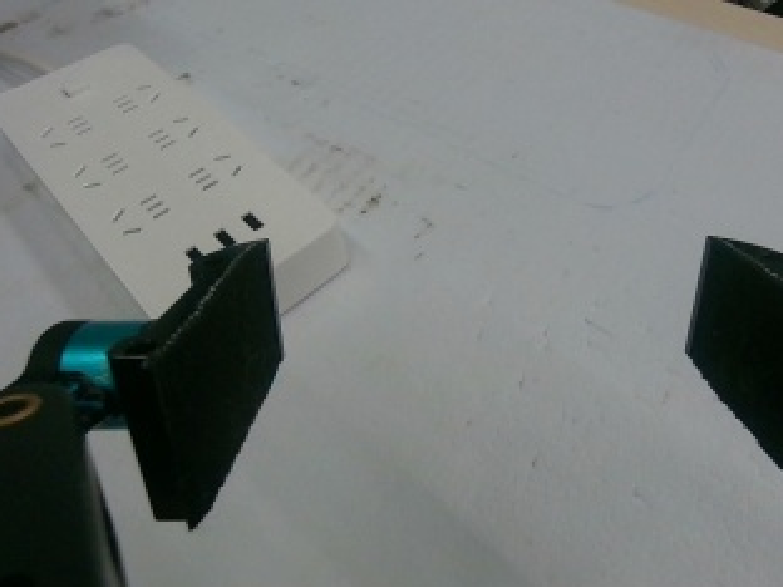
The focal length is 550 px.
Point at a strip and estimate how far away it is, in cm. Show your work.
Location: (159, 176)
Edge pixels: (90, 245), (234, 131)
Span in the image = √((234 - 90)² + (245 - 131)²) = 184 px
Actual span ≈ 8.7 cm
Depth = focal length × actual span / span in the image = 550 × 8.7 / 184 = 26.0 cm
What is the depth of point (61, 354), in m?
0.08
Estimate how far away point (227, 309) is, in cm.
8.9
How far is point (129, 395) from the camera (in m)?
0.07
